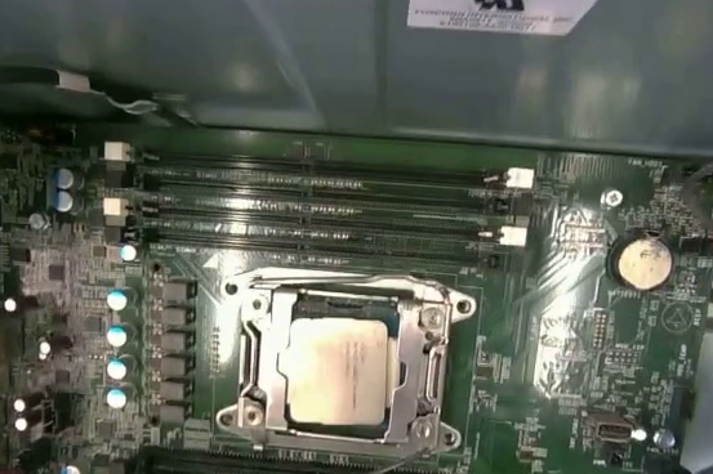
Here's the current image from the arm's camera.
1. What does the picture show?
A computer motherboard inside a case, with a processor held in a metal socket frame, memory slots and a coin battery.
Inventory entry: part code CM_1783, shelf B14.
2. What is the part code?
CM_1783
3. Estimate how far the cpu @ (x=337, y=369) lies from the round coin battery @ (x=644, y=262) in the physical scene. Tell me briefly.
distance from the round coin battery @ (x=644, y=262) to the cpu @ (x=337, y=369) is roughly 5.0 inches
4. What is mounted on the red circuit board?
The board is green, not red.
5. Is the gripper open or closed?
Can't tell; no gripper is visible.
